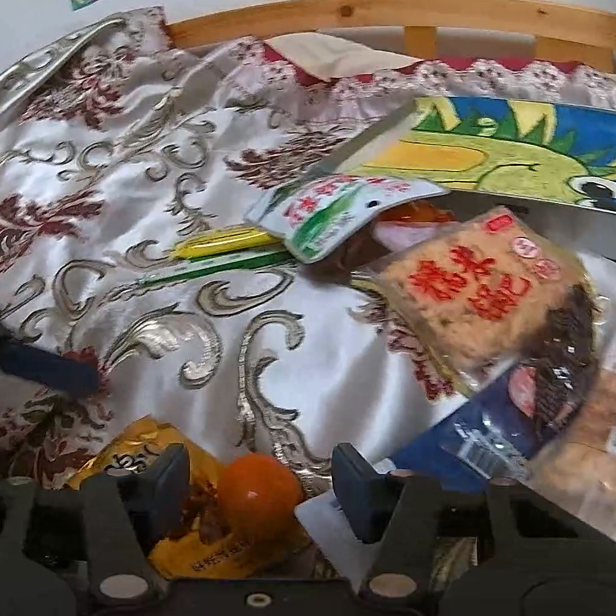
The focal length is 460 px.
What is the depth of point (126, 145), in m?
0.538
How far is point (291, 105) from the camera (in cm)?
55.0
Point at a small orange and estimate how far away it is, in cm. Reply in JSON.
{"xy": [259, 492], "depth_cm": 15.7}
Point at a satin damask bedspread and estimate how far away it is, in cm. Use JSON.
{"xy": [116, 143], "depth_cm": 54.6}
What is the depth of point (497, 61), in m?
0.415
